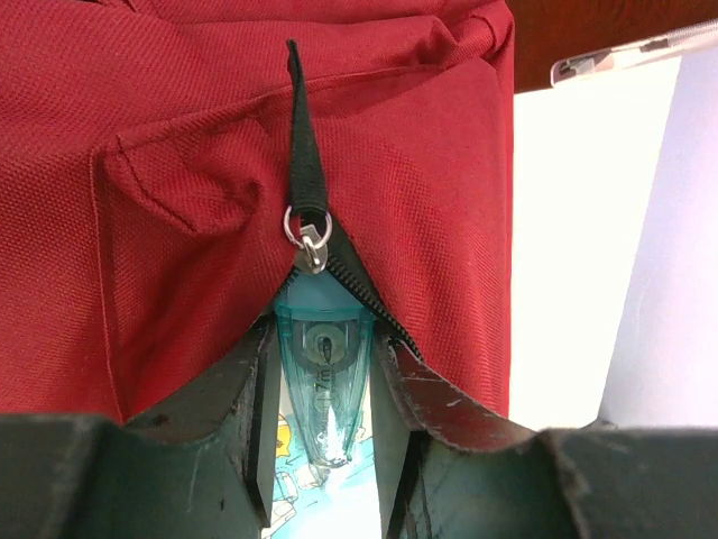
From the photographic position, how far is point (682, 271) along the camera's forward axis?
2.207 feet

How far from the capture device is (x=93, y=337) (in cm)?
13.3

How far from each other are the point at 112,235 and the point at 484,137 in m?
0.151

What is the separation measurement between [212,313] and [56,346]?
44 mm

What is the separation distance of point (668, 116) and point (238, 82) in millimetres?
693

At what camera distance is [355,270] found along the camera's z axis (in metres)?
0.131

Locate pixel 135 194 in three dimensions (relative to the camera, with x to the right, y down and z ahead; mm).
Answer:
(-59, -19, 122)

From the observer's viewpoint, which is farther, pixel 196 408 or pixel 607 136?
pixel 607 136

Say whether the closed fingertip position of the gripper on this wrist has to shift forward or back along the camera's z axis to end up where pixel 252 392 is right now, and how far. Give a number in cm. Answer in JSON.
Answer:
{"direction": "back", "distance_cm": 6.2}

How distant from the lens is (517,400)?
55.0 cm

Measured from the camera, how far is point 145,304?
13.7 cm

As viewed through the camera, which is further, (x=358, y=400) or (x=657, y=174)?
(x=657, y=174)

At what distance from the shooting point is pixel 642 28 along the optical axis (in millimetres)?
278

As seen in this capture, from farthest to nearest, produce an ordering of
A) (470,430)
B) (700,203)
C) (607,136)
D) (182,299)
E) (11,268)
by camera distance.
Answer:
(700,203) > (607,136) > (182,299) > (11,268) > (470,430)

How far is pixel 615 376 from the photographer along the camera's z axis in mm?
761

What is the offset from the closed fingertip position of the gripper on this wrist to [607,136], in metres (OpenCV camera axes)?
(0.270, -0.159, 0.376)

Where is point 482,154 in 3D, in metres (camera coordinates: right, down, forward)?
(0.050, -0.047, 0.203)

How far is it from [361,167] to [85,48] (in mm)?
81

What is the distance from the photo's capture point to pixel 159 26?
13.7 centimetres

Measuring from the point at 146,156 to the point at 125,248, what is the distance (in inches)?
1.02

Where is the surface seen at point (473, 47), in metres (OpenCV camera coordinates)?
(0.053, -0.104, 0.231)

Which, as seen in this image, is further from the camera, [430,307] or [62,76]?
[430,307]

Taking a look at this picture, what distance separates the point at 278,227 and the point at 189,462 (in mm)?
92

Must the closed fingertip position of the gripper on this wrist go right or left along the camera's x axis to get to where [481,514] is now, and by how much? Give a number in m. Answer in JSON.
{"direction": "right", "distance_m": 0.022}

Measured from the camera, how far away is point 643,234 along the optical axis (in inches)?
27.65

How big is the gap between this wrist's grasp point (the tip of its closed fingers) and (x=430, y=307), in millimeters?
35

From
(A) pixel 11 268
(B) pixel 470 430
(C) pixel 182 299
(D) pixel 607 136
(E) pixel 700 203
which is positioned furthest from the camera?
(E) pixel 700 203
